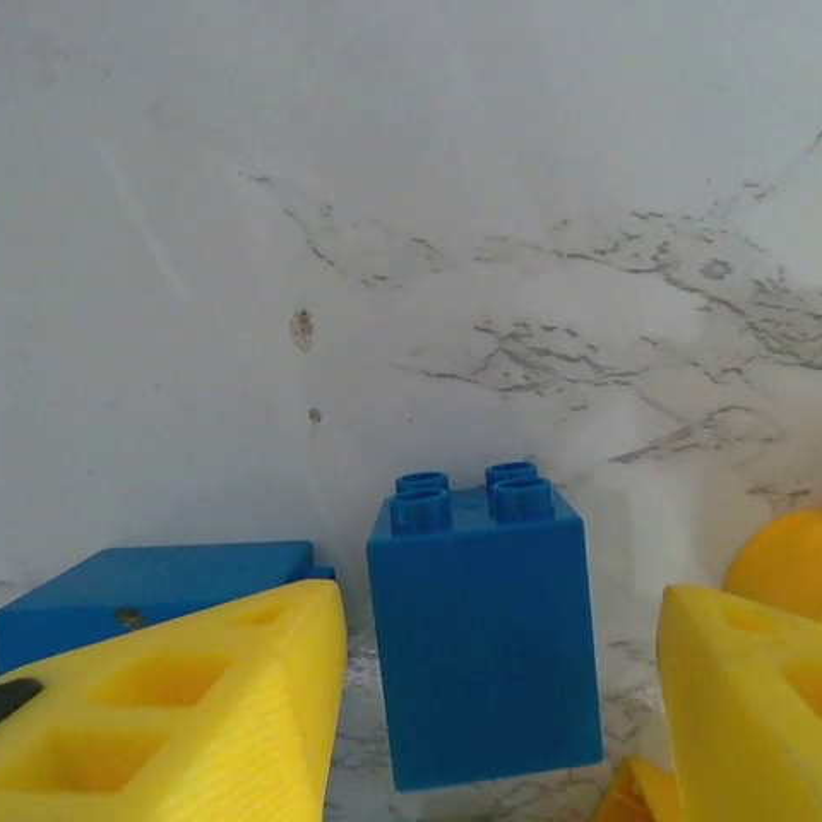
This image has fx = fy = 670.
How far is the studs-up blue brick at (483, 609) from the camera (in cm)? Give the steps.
Physical span ≈ 4.5 cm
Edges: (469, 491), (503, 777)
Span in pixels = √((503 − 469)² + (777 − 491)²) = 288 px
Distance = focal length × physical span / span in pixels = 670 × 4.5 / 288 = 10.5 cm
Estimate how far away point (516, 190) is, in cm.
12.4
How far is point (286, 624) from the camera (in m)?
0.08
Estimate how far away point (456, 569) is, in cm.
9.6
